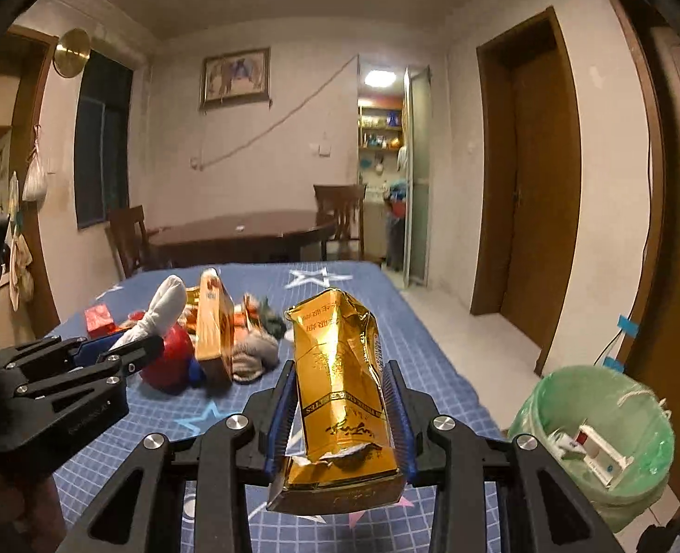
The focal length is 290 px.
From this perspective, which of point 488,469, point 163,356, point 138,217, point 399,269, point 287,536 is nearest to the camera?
point 488,469

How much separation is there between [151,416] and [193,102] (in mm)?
2661

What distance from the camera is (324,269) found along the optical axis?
703 mm

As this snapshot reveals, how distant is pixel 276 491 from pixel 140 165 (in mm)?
2858

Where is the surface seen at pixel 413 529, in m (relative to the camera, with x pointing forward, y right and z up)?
(0.127, 0.048, -0.164)

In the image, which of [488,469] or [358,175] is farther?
[358,175]

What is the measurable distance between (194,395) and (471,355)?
1756 millimetres

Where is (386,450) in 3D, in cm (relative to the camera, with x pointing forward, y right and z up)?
(7.9, 1.5, -5.6)

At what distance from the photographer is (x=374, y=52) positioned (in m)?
2.04

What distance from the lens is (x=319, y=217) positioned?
1.79 metres

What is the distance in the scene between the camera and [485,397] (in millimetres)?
1272

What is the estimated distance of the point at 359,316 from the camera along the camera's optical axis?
0.12m

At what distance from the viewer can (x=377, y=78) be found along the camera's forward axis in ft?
8.37

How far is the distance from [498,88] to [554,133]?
2.137 feet

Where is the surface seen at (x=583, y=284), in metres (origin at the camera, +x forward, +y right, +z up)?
(1.023, 1.193, -0.015)

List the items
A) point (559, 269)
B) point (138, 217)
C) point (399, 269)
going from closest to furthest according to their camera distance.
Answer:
point (559, 269), point (138, 217), point (399, 269)

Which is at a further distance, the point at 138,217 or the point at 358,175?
the point at 358,175

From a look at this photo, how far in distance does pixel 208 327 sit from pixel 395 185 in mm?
3155

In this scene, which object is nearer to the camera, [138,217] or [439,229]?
[138,217]

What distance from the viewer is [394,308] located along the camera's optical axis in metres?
0.47

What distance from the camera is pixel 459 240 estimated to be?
2370 mm

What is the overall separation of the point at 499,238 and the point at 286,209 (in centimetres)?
174.8

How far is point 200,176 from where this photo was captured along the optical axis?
2.17m
